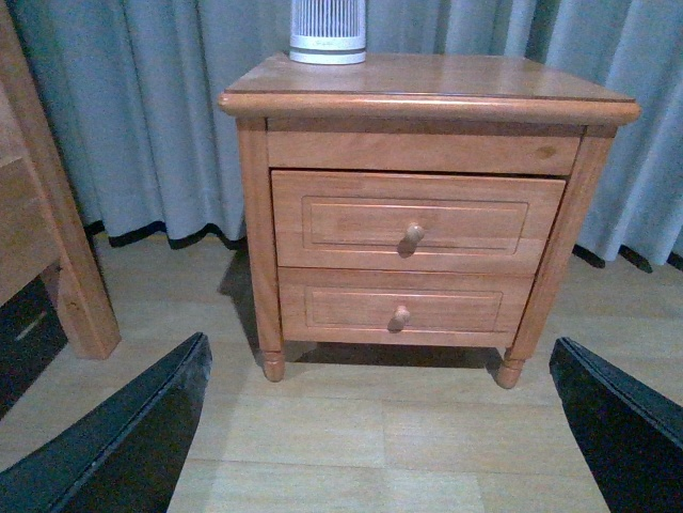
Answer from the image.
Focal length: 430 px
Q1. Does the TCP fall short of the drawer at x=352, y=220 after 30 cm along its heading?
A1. yes

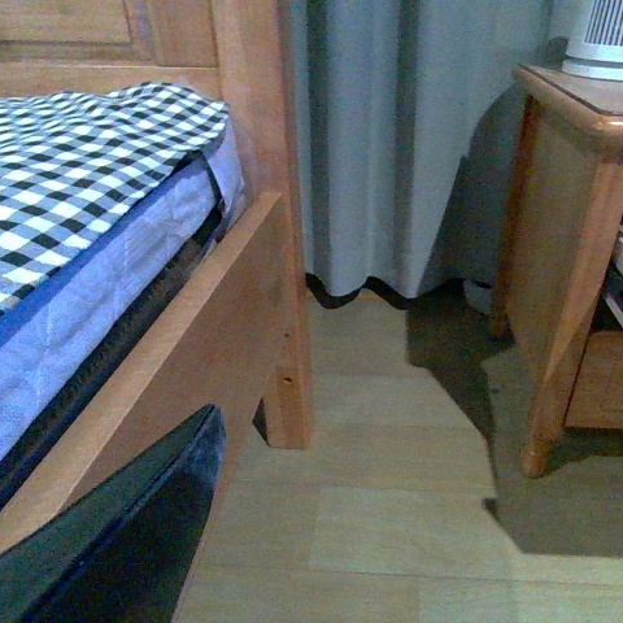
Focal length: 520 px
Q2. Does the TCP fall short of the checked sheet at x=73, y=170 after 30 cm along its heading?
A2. no

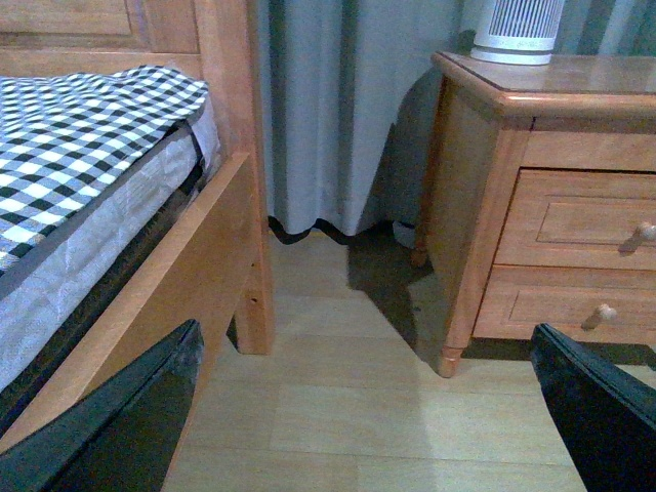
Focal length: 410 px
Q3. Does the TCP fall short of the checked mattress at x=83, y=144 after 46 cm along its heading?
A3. no

